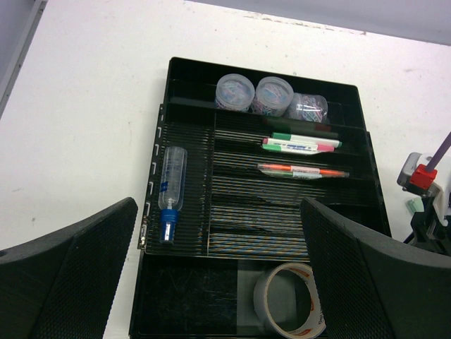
### What's the fingertip-to-target distance if the target is the blue-capped tube?
0.226 metres

### What's the distance from the claw tips to the grey tape roll?
0.271 metres

